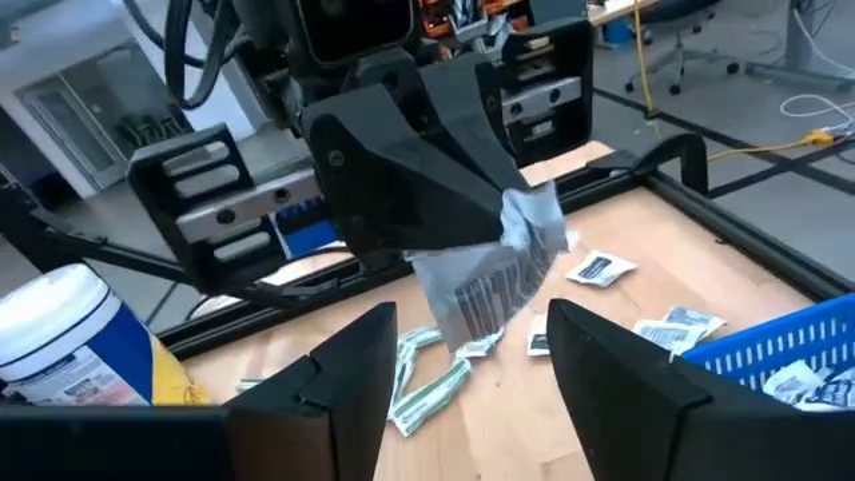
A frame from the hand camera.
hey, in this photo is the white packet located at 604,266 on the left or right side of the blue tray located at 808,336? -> left
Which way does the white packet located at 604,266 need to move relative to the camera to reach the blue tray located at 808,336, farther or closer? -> closer
